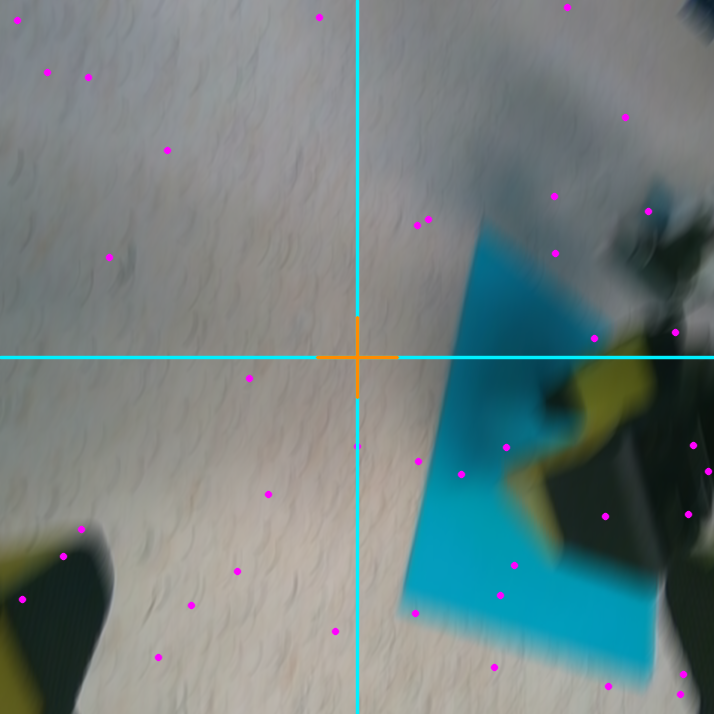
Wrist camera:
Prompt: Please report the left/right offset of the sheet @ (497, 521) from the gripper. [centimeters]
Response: Right 5.3 cm

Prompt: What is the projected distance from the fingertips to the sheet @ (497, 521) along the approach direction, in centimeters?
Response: About 14.0 cm

